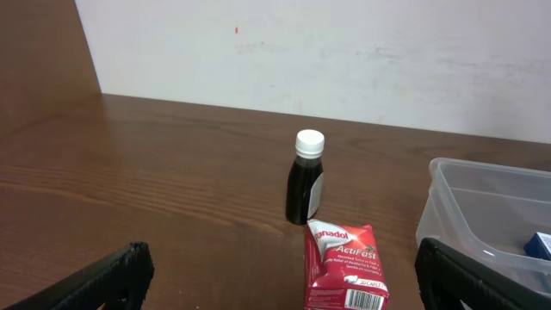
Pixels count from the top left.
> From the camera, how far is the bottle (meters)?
The bottle sits about 0.311 metres away.
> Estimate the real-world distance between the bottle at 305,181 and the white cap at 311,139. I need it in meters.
approx 0.049 metres
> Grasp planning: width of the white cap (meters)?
Close to 0.028 metres.
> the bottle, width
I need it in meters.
0.037 metres, roughly.
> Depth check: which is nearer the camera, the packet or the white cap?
Should be the packet.
